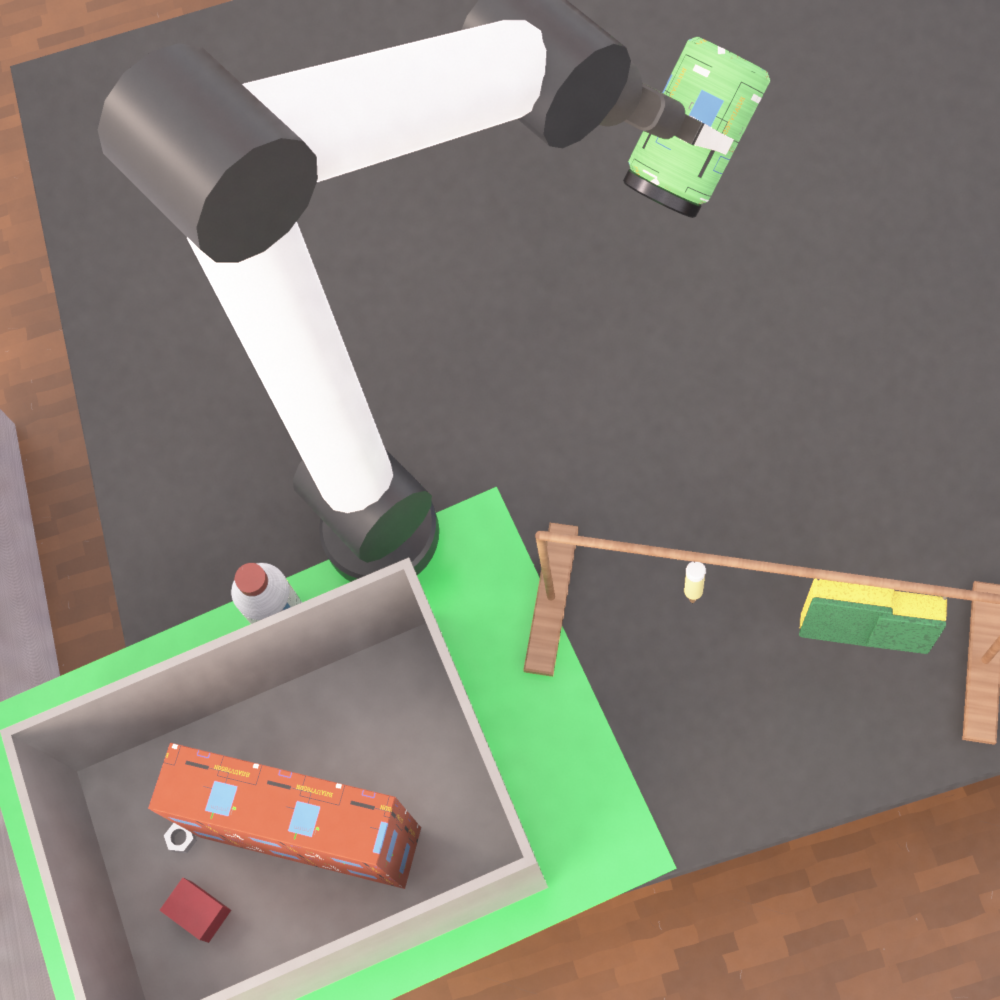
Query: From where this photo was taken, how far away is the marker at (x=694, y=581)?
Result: 4.3 feet
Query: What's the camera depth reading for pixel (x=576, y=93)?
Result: 3.6 feet
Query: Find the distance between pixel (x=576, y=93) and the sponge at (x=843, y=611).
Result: 1.7 feet
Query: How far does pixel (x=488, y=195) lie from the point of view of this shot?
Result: 5.5 feet
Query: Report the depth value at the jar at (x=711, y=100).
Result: 4.4 feet
